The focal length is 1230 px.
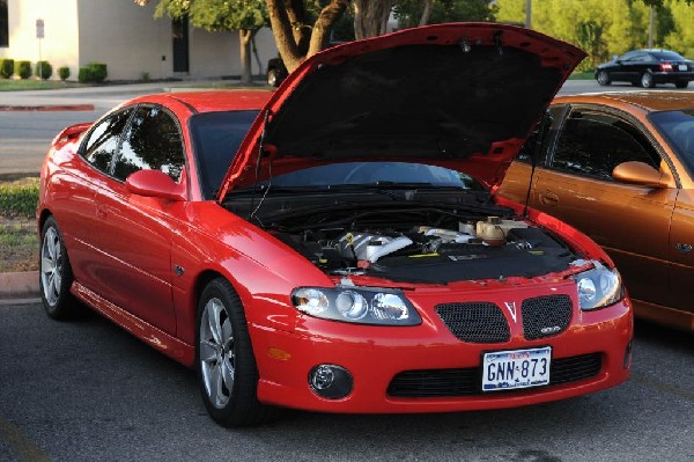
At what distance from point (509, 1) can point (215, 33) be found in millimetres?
23465

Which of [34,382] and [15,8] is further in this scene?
[15,8]

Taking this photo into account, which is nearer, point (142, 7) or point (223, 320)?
point (223, 320)

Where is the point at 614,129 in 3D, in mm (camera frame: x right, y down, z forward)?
(1726, -656, 7934)

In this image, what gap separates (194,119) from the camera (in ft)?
21.7

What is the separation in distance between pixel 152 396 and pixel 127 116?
6.39ft

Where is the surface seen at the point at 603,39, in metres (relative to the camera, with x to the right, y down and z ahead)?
(12.72, -9.48, 61.09)

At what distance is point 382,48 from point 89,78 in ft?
125

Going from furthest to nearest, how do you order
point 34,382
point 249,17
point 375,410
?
point 249,17
point 34,382
point 375,410

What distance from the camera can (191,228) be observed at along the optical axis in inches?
235

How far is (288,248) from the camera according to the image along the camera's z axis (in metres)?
5.50

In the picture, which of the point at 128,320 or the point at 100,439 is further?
the point at 128,320

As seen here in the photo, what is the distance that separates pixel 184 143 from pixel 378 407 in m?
2.03

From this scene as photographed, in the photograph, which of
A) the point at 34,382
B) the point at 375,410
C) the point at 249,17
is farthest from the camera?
the point at 249,17

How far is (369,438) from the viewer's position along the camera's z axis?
553 centimetres

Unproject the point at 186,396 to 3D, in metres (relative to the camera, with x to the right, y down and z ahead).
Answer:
(-0.81, 0.83, 6.19)

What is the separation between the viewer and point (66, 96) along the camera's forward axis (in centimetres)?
3578

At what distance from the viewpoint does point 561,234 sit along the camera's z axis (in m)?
6.32

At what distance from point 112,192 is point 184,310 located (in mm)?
1201

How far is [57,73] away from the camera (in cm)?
4369

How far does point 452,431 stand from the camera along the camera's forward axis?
564 centimetres

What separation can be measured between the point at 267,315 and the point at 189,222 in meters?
0.93

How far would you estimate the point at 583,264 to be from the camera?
581 centimetres
